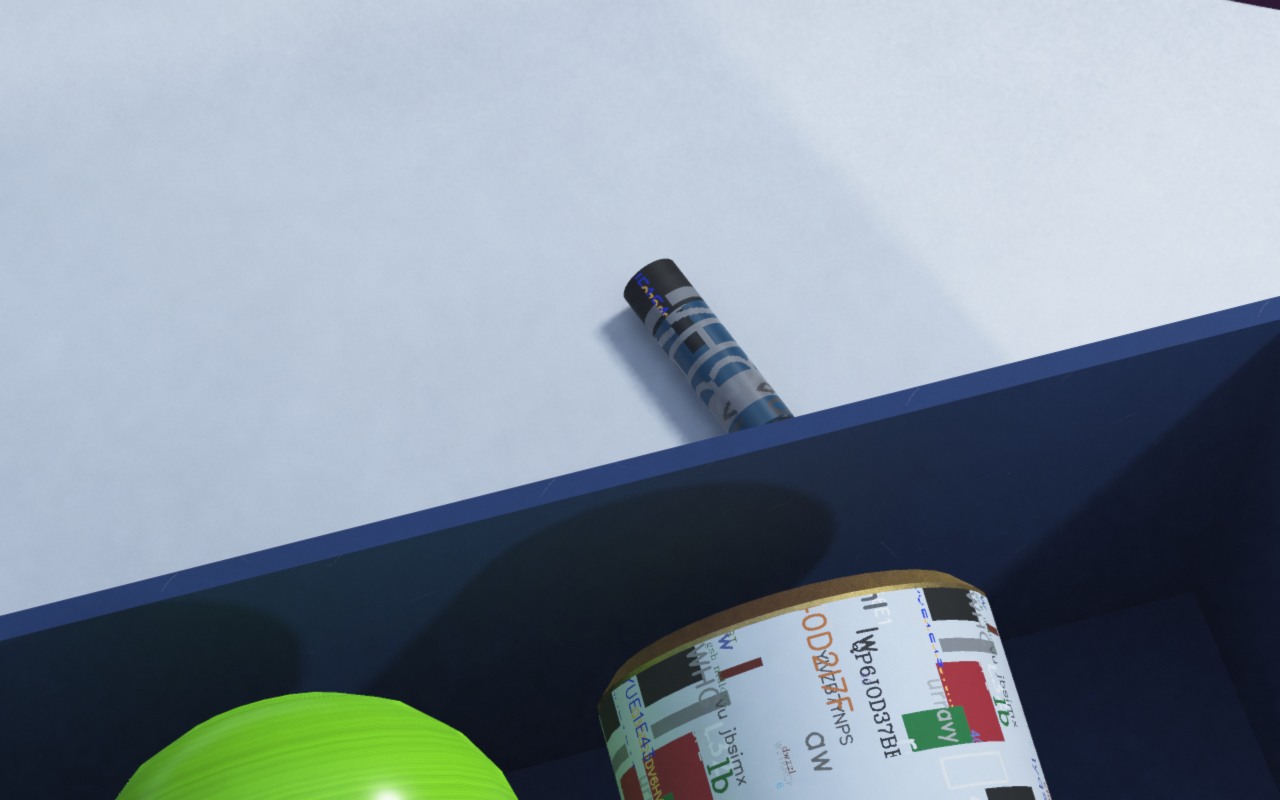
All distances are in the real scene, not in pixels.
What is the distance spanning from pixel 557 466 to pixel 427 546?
142 millimetres

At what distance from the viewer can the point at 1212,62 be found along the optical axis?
2.510 ft

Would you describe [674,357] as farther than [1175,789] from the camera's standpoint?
Yes

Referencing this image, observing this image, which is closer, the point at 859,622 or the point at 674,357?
the point at 859,622

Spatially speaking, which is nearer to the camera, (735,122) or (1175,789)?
(1175,789)

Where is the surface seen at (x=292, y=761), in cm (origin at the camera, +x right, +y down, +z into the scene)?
(-5.6, 5.9, 50.4)

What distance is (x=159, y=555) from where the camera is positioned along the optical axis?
0.692 meters

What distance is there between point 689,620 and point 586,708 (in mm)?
37

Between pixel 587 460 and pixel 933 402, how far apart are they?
146mm

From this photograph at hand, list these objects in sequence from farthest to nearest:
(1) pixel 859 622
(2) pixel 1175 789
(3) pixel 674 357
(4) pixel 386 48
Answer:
1. (4) pixel 386 48
2. (3) pixel 674 357
3. (2) pixel 1175 789
4. (1) pixel 859 622

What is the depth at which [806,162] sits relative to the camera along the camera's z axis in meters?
0.748

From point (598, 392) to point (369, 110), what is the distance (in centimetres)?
9.6

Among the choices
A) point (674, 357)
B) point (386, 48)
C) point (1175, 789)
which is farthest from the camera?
point (386, 48)

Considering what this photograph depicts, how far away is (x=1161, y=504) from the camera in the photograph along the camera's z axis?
0.644m

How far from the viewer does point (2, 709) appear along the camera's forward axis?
571 millimetres

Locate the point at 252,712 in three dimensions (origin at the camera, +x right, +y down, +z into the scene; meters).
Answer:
(-0.065, 0.052, 0.519)

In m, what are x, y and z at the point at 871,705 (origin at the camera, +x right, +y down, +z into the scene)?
(0.039, 0.052, 0.528)

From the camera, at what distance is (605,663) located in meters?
0.631

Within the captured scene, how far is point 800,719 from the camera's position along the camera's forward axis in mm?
527

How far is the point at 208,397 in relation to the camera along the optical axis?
0.712 metres

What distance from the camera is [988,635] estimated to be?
1.810 feet

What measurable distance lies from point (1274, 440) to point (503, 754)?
0.173m

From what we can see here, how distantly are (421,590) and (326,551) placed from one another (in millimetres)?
27
